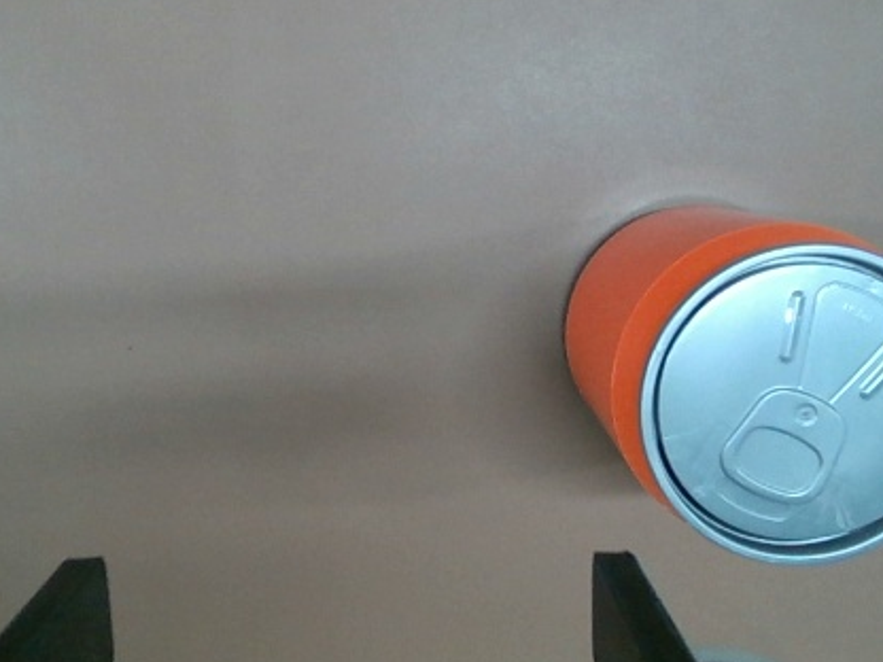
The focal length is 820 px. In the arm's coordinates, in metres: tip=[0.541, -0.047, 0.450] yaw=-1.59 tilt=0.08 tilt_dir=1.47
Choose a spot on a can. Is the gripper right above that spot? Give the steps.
Can: at (775, 376)
Spot straight below the gripper: (432, 281)
Offset right in the image ≈ 0.178 m
Offset up in the image ≈ -0.025 m
Image right, in the arm's axes = (cos(yaw), sin(yaw)) = (cos(-1.59), sin(-1.59)) = (-0.019, -1.000)
Image up, in the arm's axes = (-sin(yaw), cos(yaw)) = (1.000, -0.019)
Move = offset right × image right + offset up × image up = 0.178 × (-0.019, -1.000) + (-0.025) × (1.000, -0.019) = (-0.028, -0.178) m
Target = tip + move = (0.541, -0.047) + (-0.028, -0.178) = (0.513, -0.225) m
Length of the move = √((-0.028)² + (-0.178)²) = 0.180 m
Lined up (within 0.02 m)? 0.180 ≥ 0.02, so no
